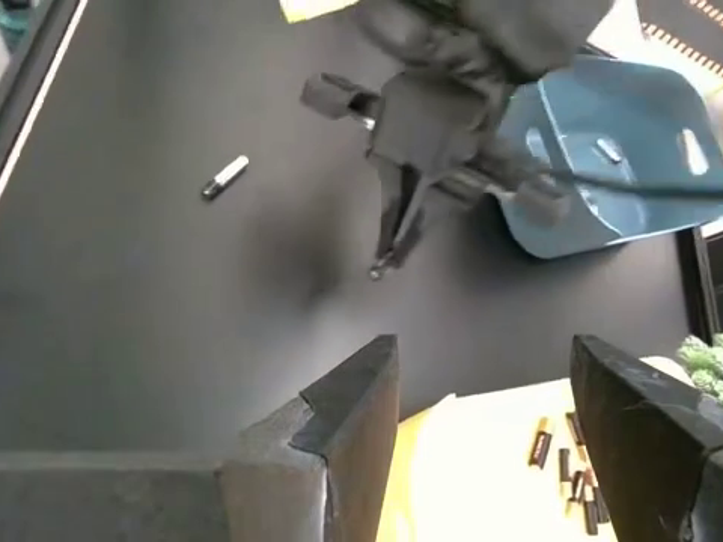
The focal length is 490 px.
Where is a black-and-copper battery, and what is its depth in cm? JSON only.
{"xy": [544, 429], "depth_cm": 45.1}
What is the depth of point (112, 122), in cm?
36.8
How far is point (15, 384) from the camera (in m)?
0.291
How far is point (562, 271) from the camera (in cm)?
54.6
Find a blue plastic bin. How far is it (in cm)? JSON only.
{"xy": [628, 104], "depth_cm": 62.6}
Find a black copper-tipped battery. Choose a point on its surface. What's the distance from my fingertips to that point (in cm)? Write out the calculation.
Where the fingertips would meet: pixel (482, 356), depth ~ 10.9 cm
Black copper-tipped battery: pixel (223, 179), depth ~ 38.9 cm
Forward = object depth - fingertip depth = 38.9 - 10.9 = 28.0 cm
Right of the fingertips ~ -17.9 cm
Down from the fingertips ~ -9.3 cm
Total distance = sqrt(forward**2 + right**2 + down**2) = sqrt(28.0**2 + (-17.9)**2 + (-9.3)**2) = 34.5 cm
